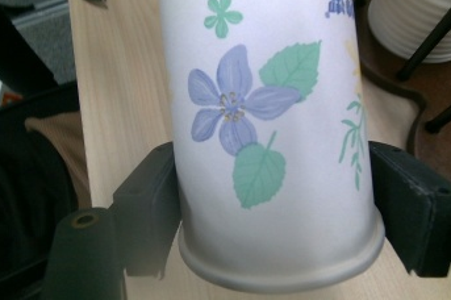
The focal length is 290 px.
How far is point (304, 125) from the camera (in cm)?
5.5
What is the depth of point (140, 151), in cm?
18.9
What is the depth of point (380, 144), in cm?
8.7
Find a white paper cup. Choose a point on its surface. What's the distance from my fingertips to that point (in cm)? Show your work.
Where the fingertips would meet: pixel (273, 158), depth ≈ 11.2 cm
White paper cup: pixel (283, 233), depth ≈ 5.8 cm
Forward = object depth - fingertip depth = 5.8 - 11.2 = -5.4 cm
Right of the fingertips ≈ -0.2 cm
Down from the fingertips ≈ 1.2 cm
Straight-line distance = √(forward² + right² + down²) = √((-5.4)² + (-0.2)² + 1.2²) = 5.5 cm
